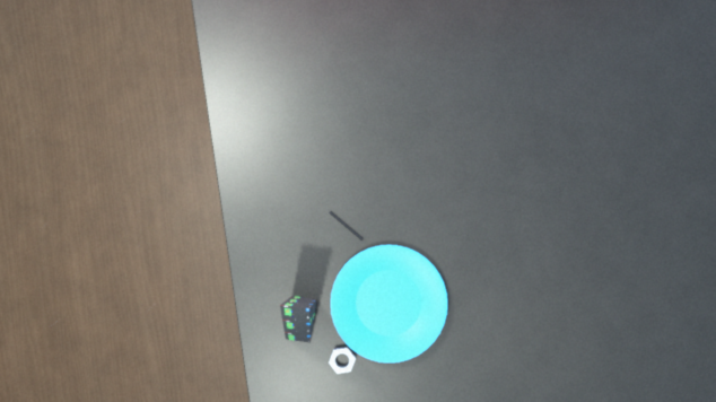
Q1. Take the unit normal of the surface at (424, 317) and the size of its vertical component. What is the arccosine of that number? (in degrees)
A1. about 20°

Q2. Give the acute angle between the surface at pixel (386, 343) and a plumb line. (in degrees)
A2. about 70°

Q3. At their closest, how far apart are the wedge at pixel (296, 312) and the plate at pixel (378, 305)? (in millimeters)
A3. about 25 mm

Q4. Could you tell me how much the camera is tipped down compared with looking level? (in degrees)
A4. about 86°

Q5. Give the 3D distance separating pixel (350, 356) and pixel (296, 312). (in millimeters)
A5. about 191 mm

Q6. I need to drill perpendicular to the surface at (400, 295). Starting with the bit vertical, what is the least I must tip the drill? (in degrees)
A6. about 0°

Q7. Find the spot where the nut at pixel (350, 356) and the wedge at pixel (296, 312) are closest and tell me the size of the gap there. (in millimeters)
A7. about 41 mm

